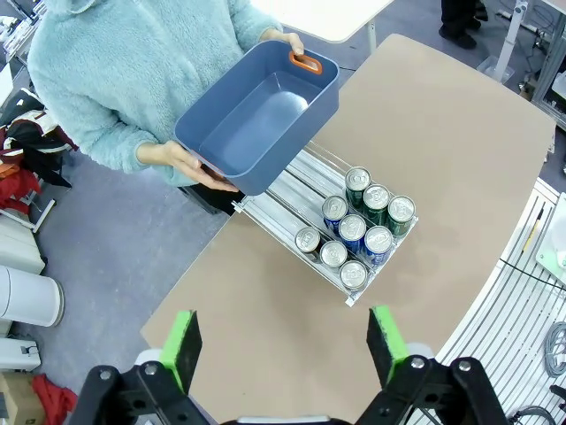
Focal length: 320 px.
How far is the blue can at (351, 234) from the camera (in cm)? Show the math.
Actual size: about 4.7 cm
Opposite edges: (339, 234), (364, 234)
Size in the image = 364 - 339 = 25 px
Distance from the camera = focal length * actual size / size in the image = 320 * 4.7 / 25 = 60.2 cm
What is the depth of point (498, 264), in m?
0.708
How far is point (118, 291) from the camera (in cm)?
185.5
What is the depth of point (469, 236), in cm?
64.0
